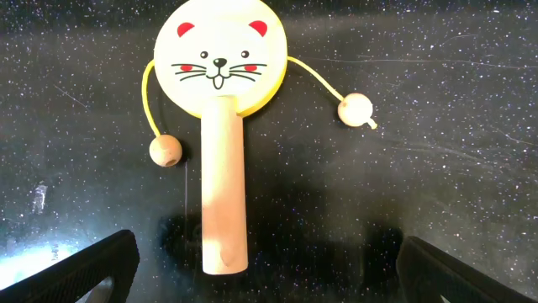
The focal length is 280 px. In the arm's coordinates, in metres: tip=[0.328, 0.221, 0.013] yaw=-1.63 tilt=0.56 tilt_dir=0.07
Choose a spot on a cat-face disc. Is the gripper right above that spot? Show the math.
Cat-face disc: at (220, 58)
Where the gripper would land: (268, 237)
Offset right in the image ~ -0.016 m
Offset up in the image ~ 0.060 m
Image right, in the arm's axes = (cos(yaw), sin(yaw)) = (cos(-1.63), sin(-1.63)) = (-0.059, -0.998)
Image up, in the arm's axes = (-sin(yaw), cos(yaw)) = (0.998, -0.059)
Move = offset right * image right + offset up * image up = -0.016 * (-0.059, -0.998) + 0.060 * (0.998, -0.059) = (0.061, 0.012) m
New position = tip + move = (0.328, 0.221) + (0.061, 0.012) = (0.389, 0.233) m
Distance to move = sqrt(0.061**2 + 0.012**2) = 0.062 m
Lined up (within 0.02 m)? 0.062 >= 0.02, so no
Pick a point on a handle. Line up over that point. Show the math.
Handle: at (224, 220)
Where the gripper would land: (268, 237)
Offset right in the image ~ -0.013 m
Offset up in the image ~ 0.009 m
Image right, in the arm's axes = (cos(yaw), sin(yaw)) = (cos(-1.63), sin(-1.63)) = (-0.059, -0.998)
Image up, in the arm's axes = (-sin(yaw), cos(yaw)) = (0.998, -0.059)
Move = offset right * image right + offset up * image up = -0.013 * (-0.059, -0.998) + 0.009 * (0.998, -0.059) = (0.010, 0.012) m
New position = tip + move = (0.328, 0.221) + (0.010, 0.012) = (0.338, 0.233) m
Distance to move = sqrt(0.010**2 + 0.012**2) = 0.016 m
Lined up before the move (within 0.02 m)? 0.016 < 0.02, so yes
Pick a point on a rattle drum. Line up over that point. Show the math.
Rattle drum: at (224, 168)
Where the gripper would land: (268, 237)
Offset right in the image ~ -0.014 m
Offset up in the image ~ 0.025 m
Image right, in the arm's axes = (cos(yaw), sin(yaw)) = (cos(-1.63), sin(-1.63)) = (-0.059, -0.998)
Image up, in the arm's axes = (-sin(yaw), cos(yaw)) = (0.998, -0.059)
Move = offset right * image right + offset up * image up = -0.014 * (-0.059, -0.998) + 0.025 * (0.998, -0.059) = (0.026, 0.012) m
New position = tip + move = (0.328, 0.221) + (0.026, 0.012) = (0.354, 0.233) m
Distance to move = sqrt(0.026**2 + 0.012**2) = 0.029 m
Lined up before the move (within 0.02 m)? 0.029 >= 0.02, so no
